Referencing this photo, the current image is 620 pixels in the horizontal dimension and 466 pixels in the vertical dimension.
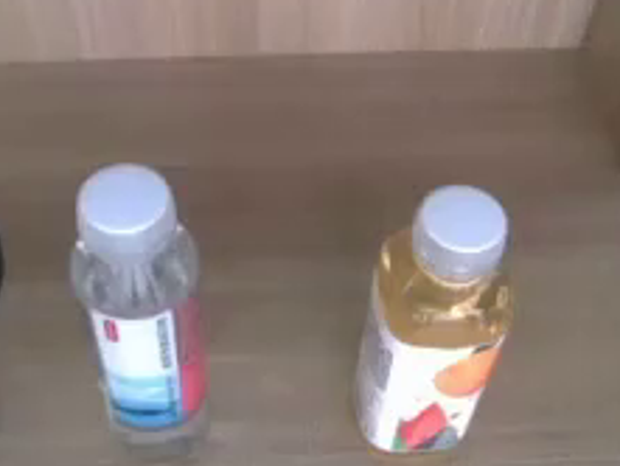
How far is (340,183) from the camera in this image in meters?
0.646

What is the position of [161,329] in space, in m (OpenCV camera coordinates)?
(-0.065, 0.043, 0.404)

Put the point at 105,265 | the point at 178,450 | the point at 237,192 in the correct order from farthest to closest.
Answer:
the point at 237,192 > the point at 178,450 > the point at 105,265

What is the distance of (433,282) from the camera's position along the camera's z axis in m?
0.410

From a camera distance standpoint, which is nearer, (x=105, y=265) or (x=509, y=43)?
(x=105, y=265)

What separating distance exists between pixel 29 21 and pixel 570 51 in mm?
414

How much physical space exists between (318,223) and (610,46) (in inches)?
10.22

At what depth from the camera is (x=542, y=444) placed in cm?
53.2

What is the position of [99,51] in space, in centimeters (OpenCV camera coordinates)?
(-15.6, -13.4, 69.2)

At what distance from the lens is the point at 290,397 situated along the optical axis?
54.0 cm

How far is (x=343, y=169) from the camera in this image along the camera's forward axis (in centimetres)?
65.5

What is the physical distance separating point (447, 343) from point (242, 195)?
0.827 ft

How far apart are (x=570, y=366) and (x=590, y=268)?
3.17 inches

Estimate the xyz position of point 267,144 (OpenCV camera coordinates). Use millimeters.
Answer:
(-29, -62, 664)

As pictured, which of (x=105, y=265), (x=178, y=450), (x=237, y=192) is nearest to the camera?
(x=105, y=265)

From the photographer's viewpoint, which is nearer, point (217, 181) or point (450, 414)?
point (450, 414)

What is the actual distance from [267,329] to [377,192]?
0.446ft

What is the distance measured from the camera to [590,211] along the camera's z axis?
0.647 m

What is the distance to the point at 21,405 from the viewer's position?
526 mm

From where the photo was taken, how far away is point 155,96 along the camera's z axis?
2.244ft

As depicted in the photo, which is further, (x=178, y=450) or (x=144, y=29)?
(x=144, y=29)

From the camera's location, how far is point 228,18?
68.5 cm

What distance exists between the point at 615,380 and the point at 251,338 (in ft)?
0.728
